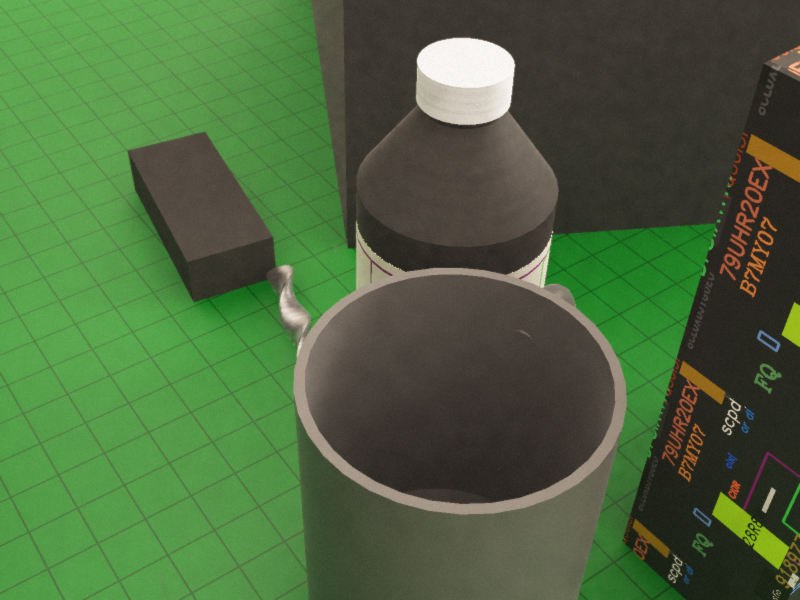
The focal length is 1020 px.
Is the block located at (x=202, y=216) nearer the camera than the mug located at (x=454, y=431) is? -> no
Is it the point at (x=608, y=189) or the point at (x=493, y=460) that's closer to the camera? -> the point at (x=493, y=460)
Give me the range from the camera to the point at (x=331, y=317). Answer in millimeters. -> 291 millimetres
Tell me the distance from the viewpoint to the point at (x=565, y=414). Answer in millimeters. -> 317 millimetres
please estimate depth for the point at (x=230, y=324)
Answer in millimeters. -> 443 millimetres
